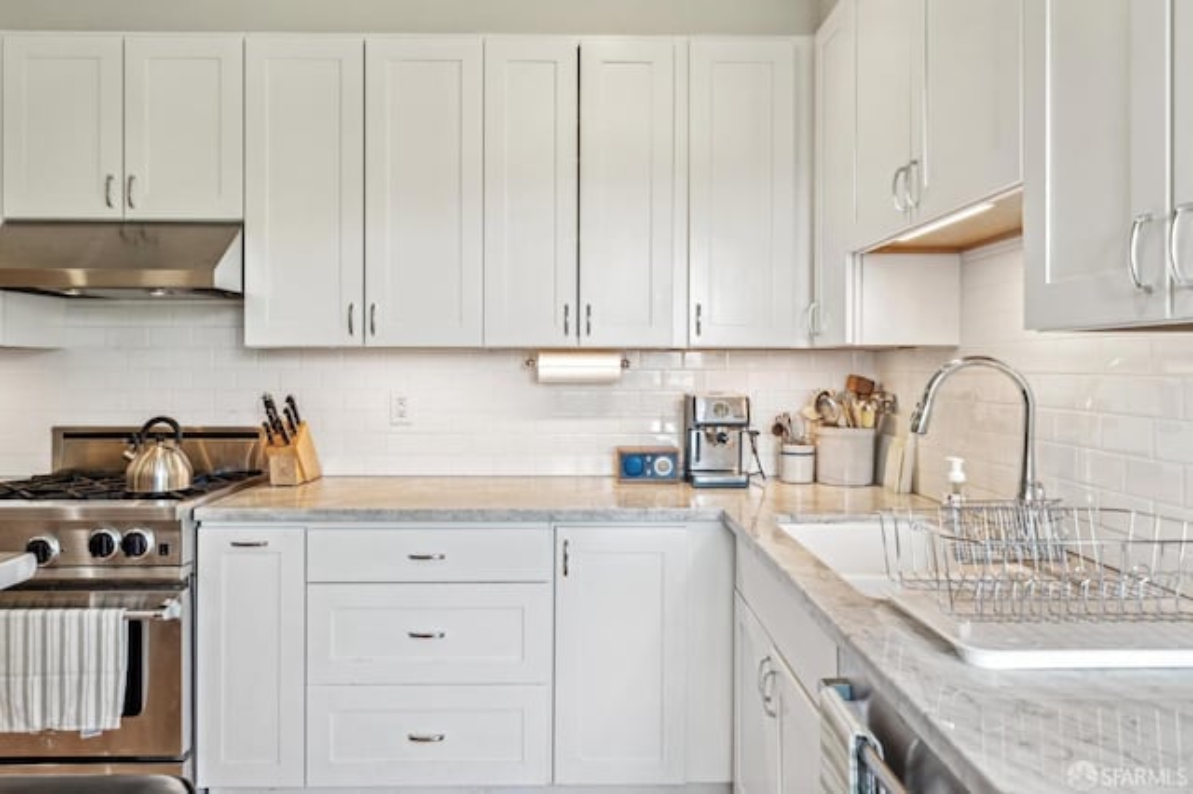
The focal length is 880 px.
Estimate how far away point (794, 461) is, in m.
3.01
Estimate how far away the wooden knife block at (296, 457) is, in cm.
289.8
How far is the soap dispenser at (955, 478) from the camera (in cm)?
209.8
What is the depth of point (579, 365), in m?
3.01
